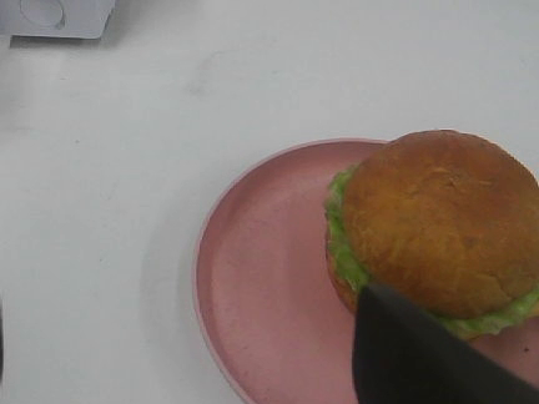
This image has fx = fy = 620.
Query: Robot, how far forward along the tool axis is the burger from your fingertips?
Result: 17.2 centimetres
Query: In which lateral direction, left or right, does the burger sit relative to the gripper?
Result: right
